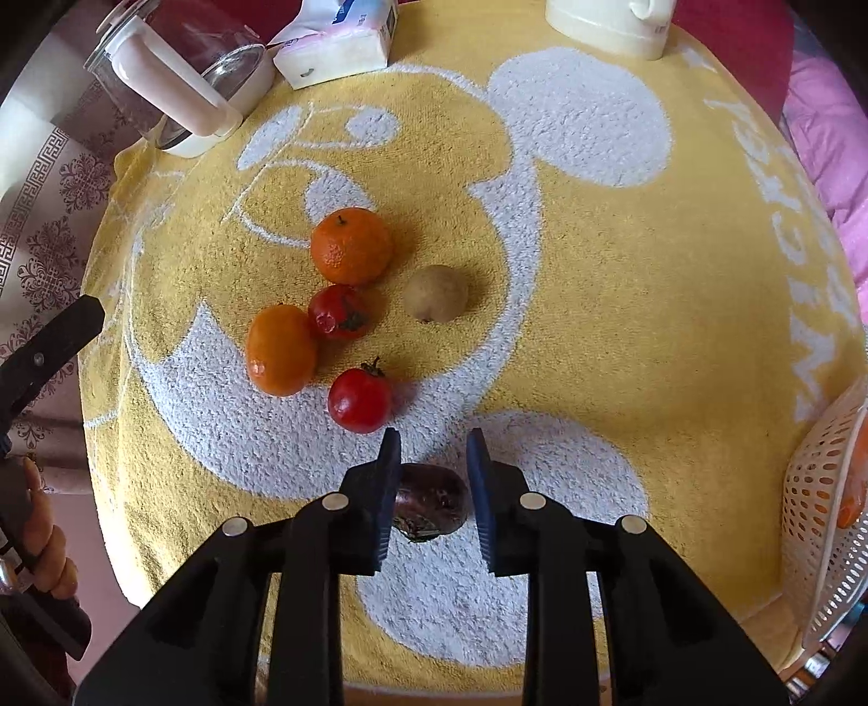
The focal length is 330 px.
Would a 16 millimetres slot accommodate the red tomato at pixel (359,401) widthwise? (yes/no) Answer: No
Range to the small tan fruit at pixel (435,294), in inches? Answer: 5
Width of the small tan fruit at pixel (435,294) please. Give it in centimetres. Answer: 3
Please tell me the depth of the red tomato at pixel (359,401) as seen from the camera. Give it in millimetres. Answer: 139
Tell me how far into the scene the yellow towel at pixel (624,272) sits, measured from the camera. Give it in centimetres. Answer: 15
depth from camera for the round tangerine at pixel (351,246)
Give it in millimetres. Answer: 141
